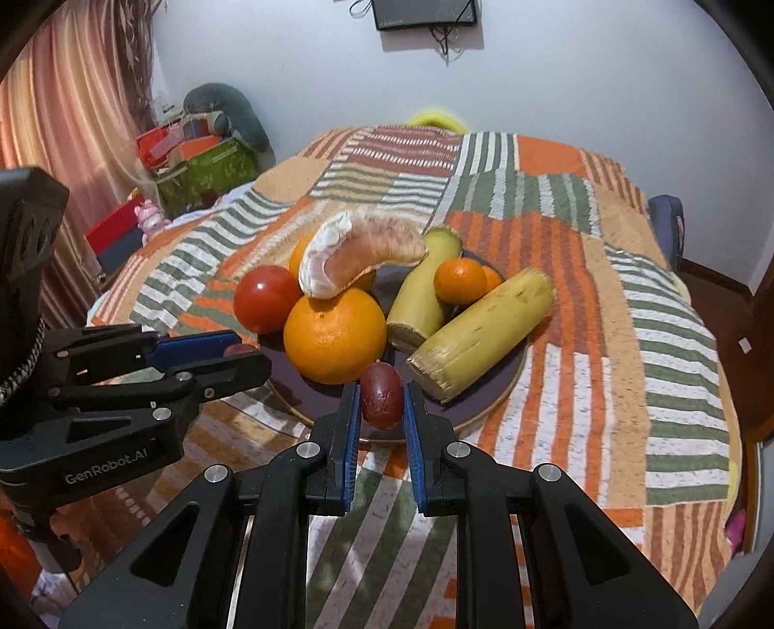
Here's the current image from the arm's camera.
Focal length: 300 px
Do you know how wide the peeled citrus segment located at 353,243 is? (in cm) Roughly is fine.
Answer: About 4 centimetres
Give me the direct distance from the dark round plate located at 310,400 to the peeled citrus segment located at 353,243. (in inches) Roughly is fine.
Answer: About 4 inches
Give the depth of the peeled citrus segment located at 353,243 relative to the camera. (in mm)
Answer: About 182 millimetres
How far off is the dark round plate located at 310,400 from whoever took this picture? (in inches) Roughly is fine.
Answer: About 7 inches
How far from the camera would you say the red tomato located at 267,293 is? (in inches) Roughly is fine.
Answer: About 7 inches
